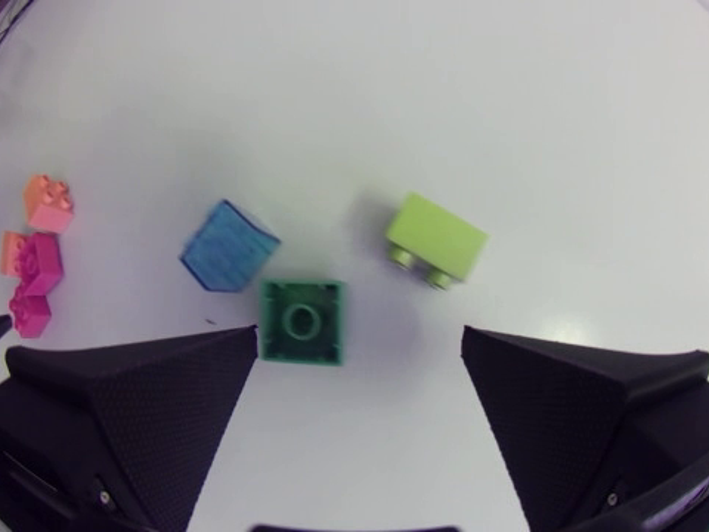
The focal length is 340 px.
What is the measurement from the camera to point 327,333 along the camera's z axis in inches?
5.22

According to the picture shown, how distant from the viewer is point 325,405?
0.141 meters

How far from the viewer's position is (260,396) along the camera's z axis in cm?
14.4

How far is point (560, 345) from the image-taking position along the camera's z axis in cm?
7.5

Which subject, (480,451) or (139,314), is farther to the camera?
(139,314)

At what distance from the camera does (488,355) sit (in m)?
0.096

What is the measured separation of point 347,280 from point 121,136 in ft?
0.561

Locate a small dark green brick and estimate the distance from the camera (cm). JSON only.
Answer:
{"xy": [302, 321], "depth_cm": 12.9}

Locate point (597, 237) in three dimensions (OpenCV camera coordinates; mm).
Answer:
(119, -13, 134)

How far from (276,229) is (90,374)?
0.369 ft

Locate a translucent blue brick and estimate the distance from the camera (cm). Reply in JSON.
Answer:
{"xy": [228, 247], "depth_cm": 12.2}

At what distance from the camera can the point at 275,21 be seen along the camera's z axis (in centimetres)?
16.1

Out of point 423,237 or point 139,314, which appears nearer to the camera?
point 423,237

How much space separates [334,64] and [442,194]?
90 millimetres

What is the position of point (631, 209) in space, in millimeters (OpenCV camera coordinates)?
(147, -28, 132)

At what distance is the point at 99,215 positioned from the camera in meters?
0.162

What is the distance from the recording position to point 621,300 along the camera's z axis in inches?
5.11

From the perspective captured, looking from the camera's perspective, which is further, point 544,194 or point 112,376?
point 544,194

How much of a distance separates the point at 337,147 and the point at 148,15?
0.219m
